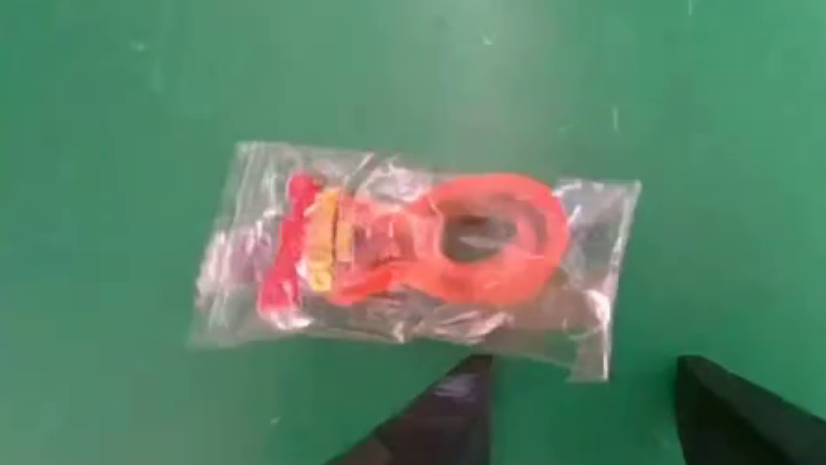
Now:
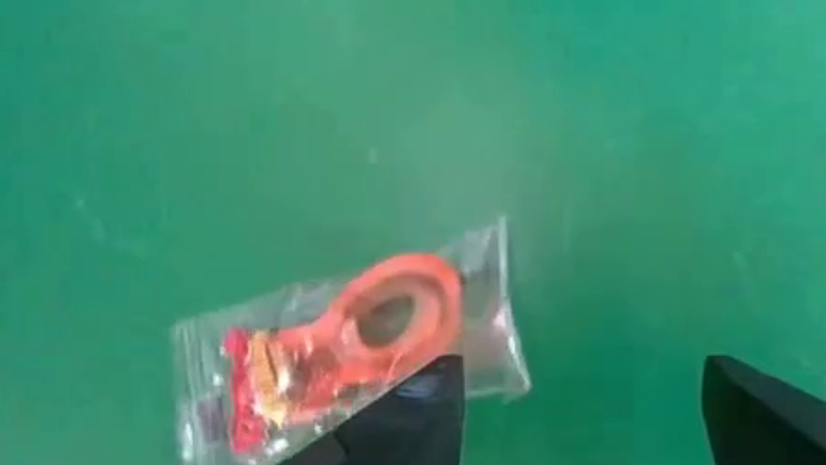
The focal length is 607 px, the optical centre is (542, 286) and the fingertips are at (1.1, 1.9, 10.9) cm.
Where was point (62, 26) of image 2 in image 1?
out of view
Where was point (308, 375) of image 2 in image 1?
[369, 259]
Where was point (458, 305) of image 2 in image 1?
[557, 254]
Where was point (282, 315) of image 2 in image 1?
[363, 180]
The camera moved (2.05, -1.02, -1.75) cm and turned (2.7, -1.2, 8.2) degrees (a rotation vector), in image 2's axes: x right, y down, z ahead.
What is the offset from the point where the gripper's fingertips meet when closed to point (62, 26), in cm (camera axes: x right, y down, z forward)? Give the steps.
In image 1: out of view, so can't triangulate
Depth ≈ 13.3 cm
Right of the camera ≈ -10.7 cm
Down from the camera ≈ -5.8 cm
From the fingertips = (right, down, depth) - fingertips = (-10.7, -5.8, 13.3) - (1.1, 1.9, 10.9) = (-11.8, -7.7, 2.4) cm
Between the fingers? no
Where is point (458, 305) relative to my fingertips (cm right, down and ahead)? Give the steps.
In image 1: (557, 254)
Lens distortion: small
With the camera's turn undone = (557, 254) rotated by (-2.7, 1.2, -8.2) degrees = (567, 280)
Parallax in x = 567 - 458 = 109 px
Pixels from centre = 567 - 542 = 25 px
Depth = (focal length * move right - pixels from centre * move ahead) / parallax = (607 * 2.05 - 25 * (-1.75)) / 109 = (1244.35 - (-43.75)) / 109 = 1288.1 / 109 = 11.8 cm
Right of the camera = (x - centre x) * depth / focal length = (458 - 542) * 11.8 / 607 = -1.6 cm
Down from the camera = (y - centre y) * depth / focal length = (305 - 286) * 11.8 / 607 = 0.4 cm
From the fingertips = (right, down, depth) - fingertips = (-1.6, 0.4, 11.8) - (1.1, 1.9, 10.9) = (-2.7, -1.5, 0.9) cm
Between the fingers? maybe
